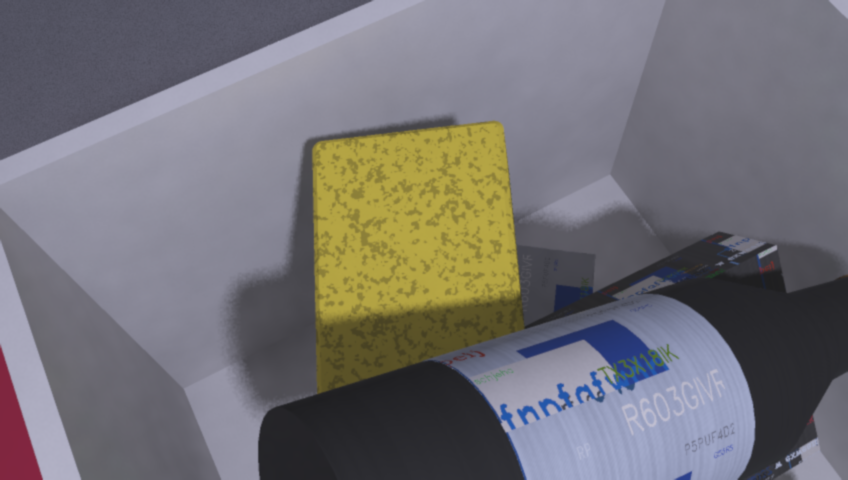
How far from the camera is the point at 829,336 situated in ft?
0.83

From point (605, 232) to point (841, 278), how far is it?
20.5 centimetres

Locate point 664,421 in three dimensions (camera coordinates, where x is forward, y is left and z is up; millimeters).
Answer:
(201, -59, -44)

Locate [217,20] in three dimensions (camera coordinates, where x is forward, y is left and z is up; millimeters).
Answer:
(1661, 415, 441)

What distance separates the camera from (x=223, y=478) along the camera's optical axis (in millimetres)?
435

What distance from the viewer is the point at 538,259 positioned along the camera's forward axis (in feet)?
1.35

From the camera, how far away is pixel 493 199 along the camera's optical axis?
27.7cm

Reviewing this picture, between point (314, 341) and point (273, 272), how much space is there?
0.08 metres

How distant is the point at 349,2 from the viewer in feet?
5.48

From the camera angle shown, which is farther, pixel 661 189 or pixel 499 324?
pixel 661 189

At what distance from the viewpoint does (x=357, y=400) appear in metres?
0.18

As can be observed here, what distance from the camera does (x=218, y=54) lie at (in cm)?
162.2

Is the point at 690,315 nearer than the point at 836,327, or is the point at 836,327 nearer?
the point at 690,315

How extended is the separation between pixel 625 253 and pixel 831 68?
20.0cm

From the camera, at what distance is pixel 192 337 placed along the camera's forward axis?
1.358 feet

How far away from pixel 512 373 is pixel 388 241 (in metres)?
0.09

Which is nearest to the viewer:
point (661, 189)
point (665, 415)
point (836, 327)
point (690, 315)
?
point (665, 415)
